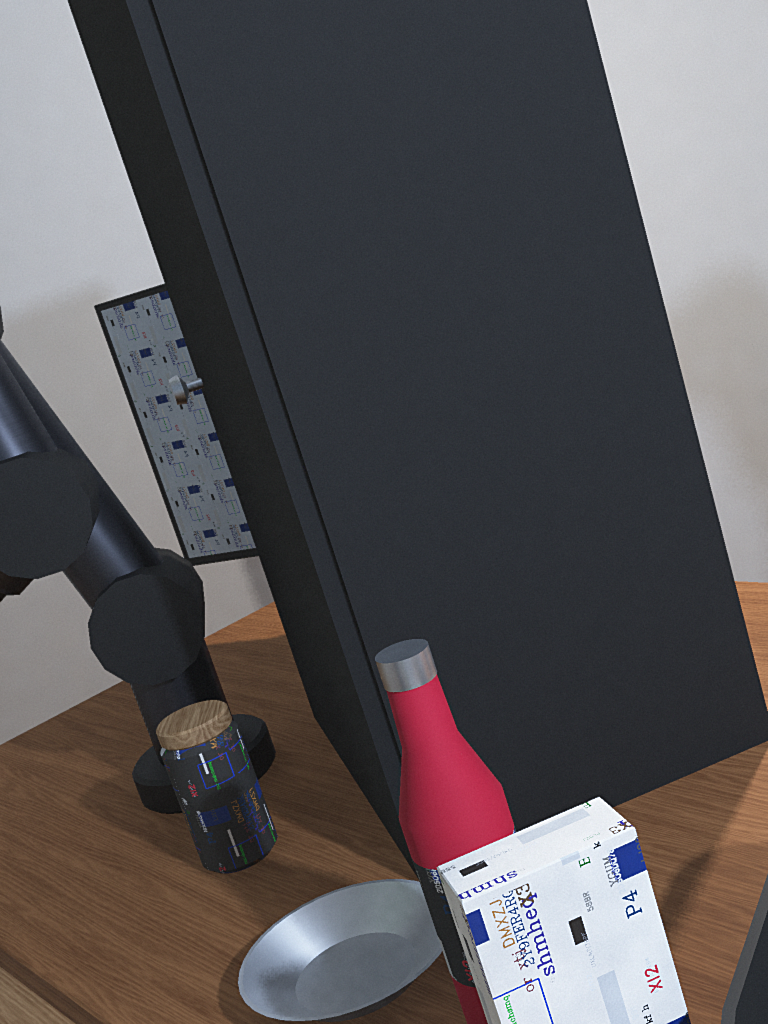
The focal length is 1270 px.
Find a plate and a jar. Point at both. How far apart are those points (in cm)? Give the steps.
Plate: at (341, 953), depth: about 83.9 cm
Jar: at (216, 787), depth: about 98.1 cm
Gap in the image plane: about 12.9 cm
Depth gap = 98.1 - 83.9 = 14.2 cm
Straight-line distance = sqrt(gap in the image plane^2 + depth gap^2) = sqrt(12.9^2 + 14.2^2) = 19.2 cm
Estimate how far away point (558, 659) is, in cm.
89.2
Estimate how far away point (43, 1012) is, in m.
2.745
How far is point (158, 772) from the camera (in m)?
1.159
